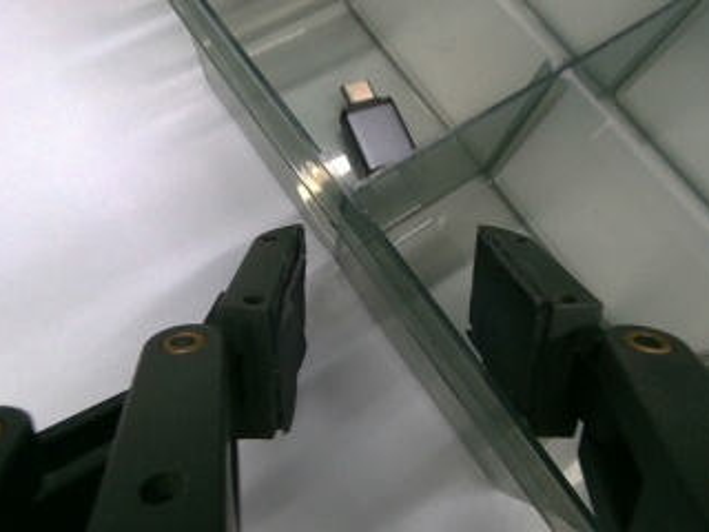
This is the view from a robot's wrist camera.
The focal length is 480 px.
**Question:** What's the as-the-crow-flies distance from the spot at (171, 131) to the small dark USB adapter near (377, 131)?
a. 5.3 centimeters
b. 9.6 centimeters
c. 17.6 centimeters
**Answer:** a

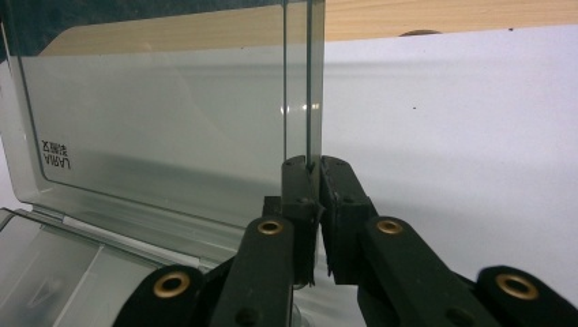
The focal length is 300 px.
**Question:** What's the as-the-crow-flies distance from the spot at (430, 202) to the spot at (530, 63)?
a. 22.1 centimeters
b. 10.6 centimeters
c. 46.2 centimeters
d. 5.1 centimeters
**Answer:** b

